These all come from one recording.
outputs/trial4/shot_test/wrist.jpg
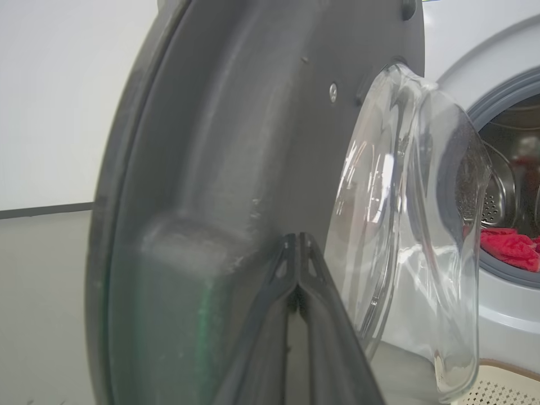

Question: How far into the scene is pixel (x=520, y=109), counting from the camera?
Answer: 54.4 centimetres

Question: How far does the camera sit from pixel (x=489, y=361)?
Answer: 45.2 centimetres

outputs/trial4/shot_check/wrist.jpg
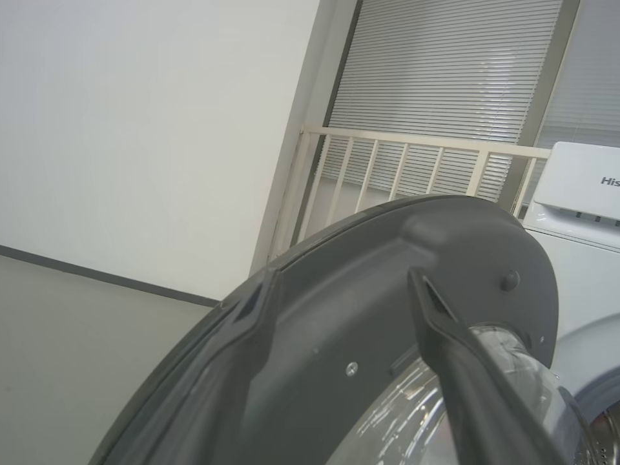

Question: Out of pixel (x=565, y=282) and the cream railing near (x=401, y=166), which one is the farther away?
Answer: the cream railing near (x=401, y=166)

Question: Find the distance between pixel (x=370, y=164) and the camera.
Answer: 138.7 centimetres

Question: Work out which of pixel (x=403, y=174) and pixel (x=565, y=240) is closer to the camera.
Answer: pixel (x=565, y=240)

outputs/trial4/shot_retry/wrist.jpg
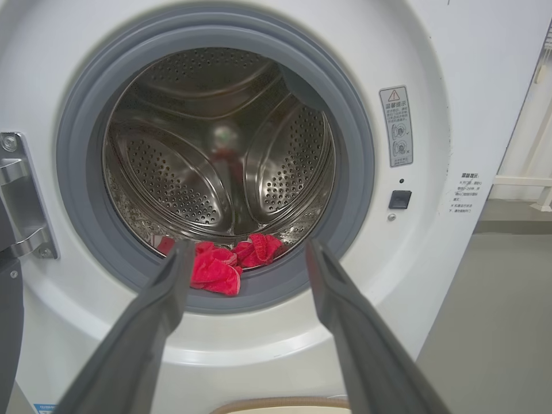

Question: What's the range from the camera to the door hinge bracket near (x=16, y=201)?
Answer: 24.6 centimetres

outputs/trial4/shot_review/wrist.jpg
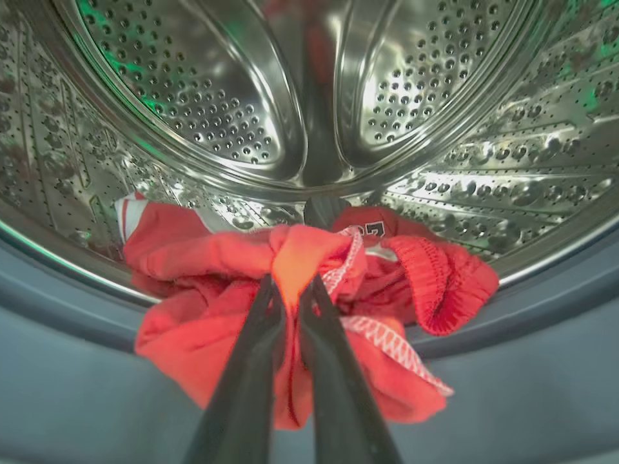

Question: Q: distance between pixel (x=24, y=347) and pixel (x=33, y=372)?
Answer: 1.2 centimetres

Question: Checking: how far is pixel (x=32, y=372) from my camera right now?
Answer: 12.2 centimetres

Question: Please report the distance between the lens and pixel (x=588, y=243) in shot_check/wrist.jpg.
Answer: 35.5 centimetres

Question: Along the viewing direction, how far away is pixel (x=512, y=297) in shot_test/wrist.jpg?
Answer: 42.4 centimetres

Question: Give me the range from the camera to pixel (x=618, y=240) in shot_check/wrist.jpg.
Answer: 33.4 centimetres

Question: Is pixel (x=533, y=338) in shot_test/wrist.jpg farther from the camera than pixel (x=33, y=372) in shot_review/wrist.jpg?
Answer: yes

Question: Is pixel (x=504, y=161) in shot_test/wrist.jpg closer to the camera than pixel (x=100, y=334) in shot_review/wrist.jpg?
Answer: no

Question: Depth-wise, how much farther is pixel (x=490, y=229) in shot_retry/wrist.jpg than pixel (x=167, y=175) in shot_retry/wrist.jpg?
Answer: 68.8 centimetres

